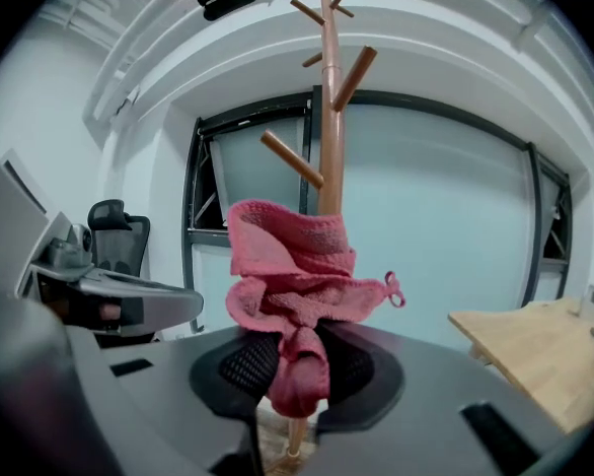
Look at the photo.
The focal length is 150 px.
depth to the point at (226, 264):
88 cm.
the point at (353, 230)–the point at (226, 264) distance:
75 cm.
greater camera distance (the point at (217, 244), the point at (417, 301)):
The point at (217, 244).
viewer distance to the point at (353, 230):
70 cm.
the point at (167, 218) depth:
76 cm.
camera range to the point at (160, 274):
73 cm.
